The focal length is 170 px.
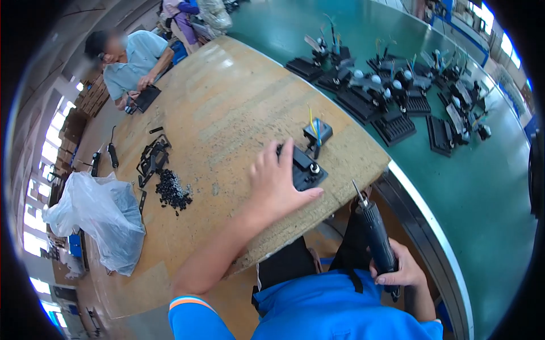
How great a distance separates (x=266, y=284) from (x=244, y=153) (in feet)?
1.207

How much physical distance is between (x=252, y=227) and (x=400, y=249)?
0.797 ft

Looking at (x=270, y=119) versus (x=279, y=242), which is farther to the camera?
(x=270, y=119)

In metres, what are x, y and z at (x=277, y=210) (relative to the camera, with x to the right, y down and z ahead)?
(0.000, 0.052, 0.243)

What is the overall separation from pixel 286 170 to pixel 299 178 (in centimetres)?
3.4

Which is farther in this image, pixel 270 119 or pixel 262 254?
pixel 270 119

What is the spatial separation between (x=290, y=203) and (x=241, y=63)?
0.498 meters

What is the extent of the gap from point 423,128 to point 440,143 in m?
0.063

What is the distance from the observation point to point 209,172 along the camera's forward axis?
1.180ft

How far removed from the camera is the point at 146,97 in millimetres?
555

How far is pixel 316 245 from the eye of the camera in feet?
3.134

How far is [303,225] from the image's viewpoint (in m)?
0.279

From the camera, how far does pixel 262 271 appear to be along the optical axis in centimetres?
45.0

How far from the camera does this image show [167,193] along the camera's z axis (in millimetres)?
365

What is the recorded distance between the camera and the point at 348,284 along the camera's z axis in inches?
12.26

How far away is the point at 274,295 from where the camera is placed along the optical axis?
0.357 metres

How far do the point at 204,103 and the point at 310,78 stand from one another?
31.8 centimetres

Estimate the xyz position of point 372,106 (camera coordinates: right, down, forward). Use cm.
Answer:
(22.2, -15.6, 34.1)

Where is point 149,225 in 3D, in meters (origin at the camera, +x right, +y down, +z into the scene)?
(-0.335, 0.136, 0.350)

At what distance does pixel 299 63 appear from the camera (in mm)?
435
